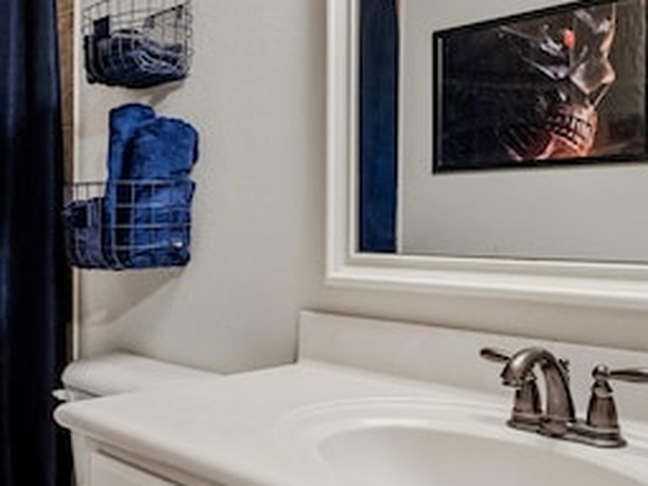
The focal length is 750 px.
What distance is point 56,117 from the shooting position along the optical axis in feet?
5.99

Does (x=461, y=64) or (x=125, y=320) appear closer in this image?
(x=461, y=64)

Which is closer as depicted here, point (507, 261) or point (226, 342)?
point (507, 261)

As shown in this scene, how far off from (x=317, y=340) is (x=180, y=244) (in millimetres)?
402

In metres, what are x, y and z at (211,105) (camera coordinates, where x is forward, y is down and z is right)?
(1.55, -0.29, -0.24)

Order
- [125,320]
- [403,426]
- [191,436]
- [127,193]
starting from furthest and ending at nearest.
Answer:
[125,320]
[127,193]
[403,426]
[191,436]

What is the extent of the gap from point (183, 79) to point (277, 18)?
29cm

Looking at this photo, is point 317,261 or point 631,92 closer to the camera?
point 631,92

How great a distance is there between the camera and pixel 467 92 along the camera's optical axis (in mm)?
1250

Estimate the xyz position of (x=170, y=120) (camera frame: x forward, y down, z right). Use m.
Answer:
(1.56, -0.26, -0.33)

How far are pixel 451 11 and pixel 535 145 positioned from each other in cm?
26

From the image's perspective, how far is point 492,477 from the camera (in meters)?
0.99

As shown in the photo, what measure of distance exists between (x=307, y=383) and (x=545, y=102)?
55cm

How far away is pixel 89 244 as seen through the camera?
152cm

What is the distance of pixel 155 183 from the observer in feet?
4.94

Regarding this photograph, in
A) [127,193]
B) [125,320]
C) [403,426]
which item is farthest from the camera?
[125,320]

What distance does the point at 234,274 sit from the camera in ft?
5.01

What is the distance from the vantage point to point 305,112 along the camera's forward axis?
55.0 inches

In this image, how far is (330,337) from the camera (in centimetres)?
132

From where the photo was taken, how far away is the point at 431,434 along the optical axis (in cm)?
102

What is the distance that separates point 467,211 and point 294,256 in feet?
1.11

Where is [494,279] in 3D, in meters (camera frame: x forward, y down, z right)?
(1.18, 0.05, 0.24)

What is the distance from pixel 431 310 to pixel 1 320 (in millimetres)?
1094
